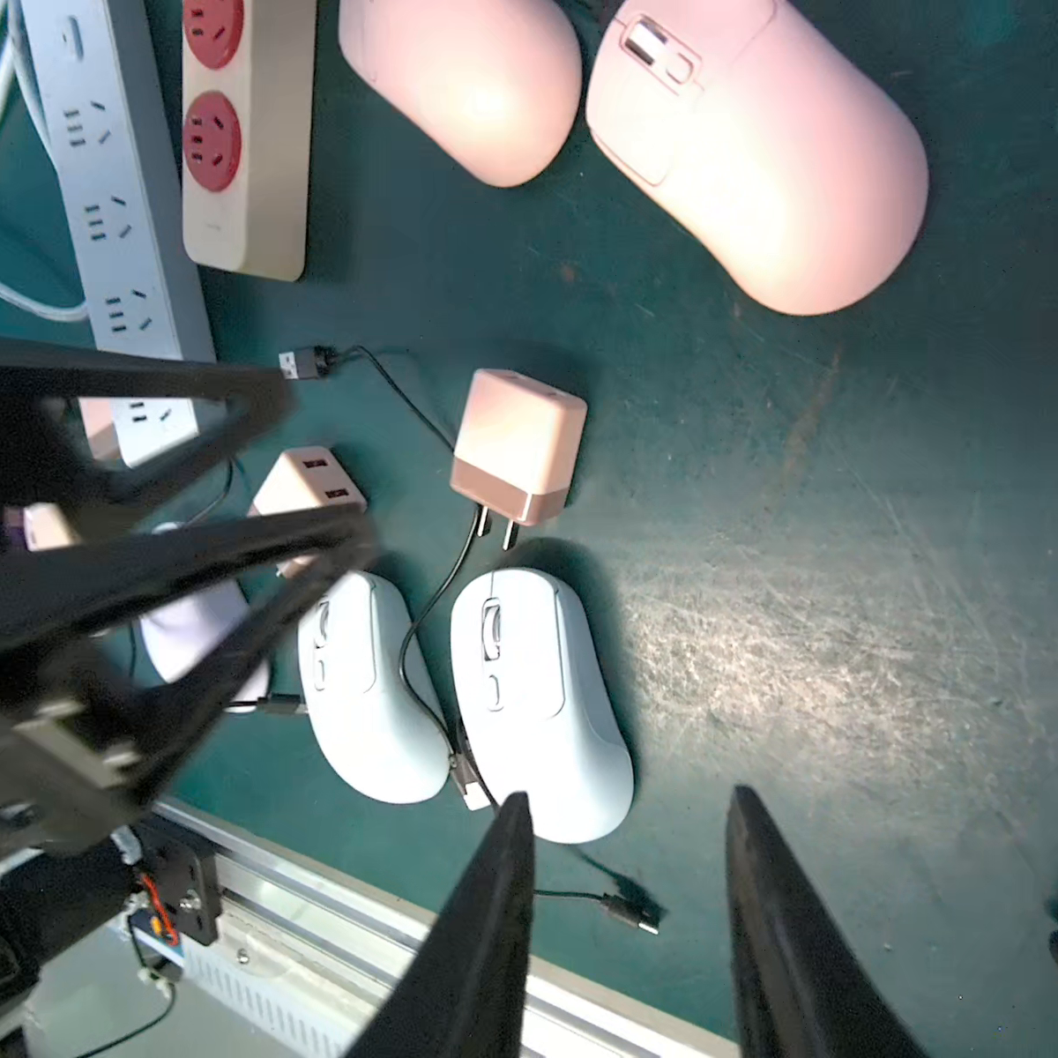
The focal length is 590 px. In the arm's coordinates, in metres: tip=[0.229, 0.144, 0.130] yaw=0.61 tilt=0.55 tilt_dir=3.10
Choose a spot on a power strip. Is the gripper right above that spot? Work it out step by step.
Power strip: at (249, 41)
Where the gripper would land: (791, 614)
Gap right in the image: about -0.217 m
Gap up in the image: about 0.201 m
Image right, in the arm's axes = (cos(yaw), sin(yaw)) = (cos(0.61), sin(0.61)) = (0.820, 0.573)
Image up, in the arm's axes = (-sin(yaw), cos(yaw)) = (-0.573, 0.820)
Move = gap right * image right + gap up * image up = -0.217 * (0.820, 0.573) + 0.201 * (-0.573, 0.820) = (-0.293, 0.040) m
New position = tip + move = (0.229, 0.144) + (-0.293, 0.040) = (-0.064, 0.184) m
Distance to move = sqrt((-0.293)^2 + 0.040^2) = 0.296 m
Lined up (within 0.02 m)? 0.296 >= 0.02, so no
